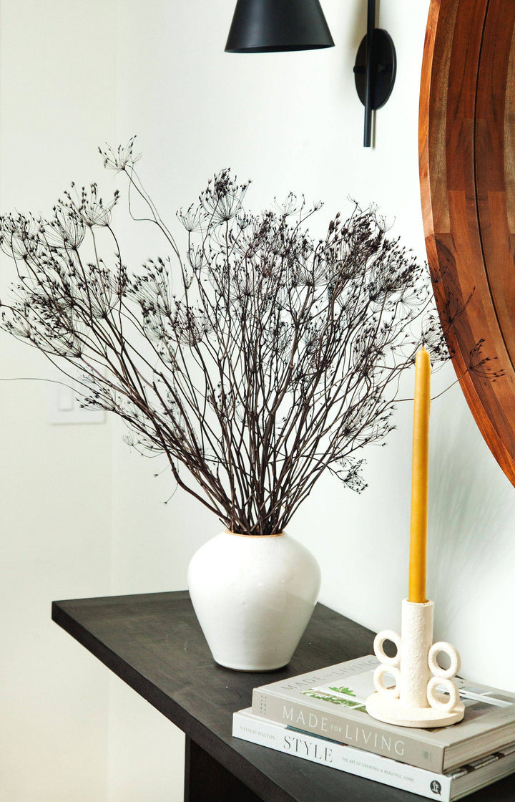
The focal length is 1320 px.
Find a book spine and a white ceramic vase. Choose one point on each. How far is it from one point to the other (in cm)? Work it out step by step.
Book spine: at (350, 732), depth ~ 119.5 cm
White ceramic vase: at (253, 597), depth ~ 139.6 cm
Difference across the image ~ 12.7 cm
Depth difference = 139.6 - 119.5 = 20.1 cm
Total distance = sqrt(difference across the image**2 + depth difference**2) = sqrt(12.7**2 + 20.1**2) = 23.8 cm
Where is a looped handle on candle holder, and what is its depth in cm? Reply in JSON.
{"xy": [443, 677], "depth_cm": 119.2}
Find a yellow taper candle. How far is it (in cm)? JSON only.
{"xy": [420, 480], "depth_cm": 121.5}
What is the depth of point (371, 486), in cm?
165.3
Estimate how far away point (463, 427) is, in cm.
146.5
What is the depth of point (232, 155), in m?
2.005
